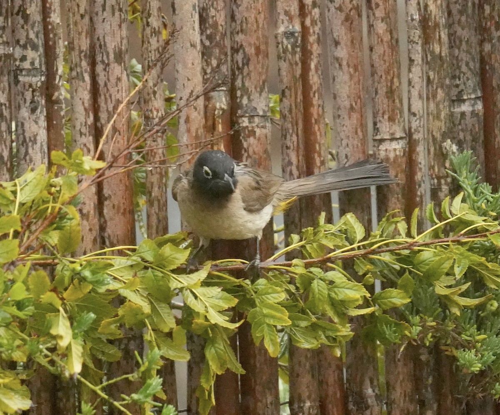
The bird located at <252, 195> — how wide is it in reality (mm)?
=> roughly 75 mm
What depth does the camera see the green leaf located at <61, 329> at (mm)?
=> roughly 474 mm
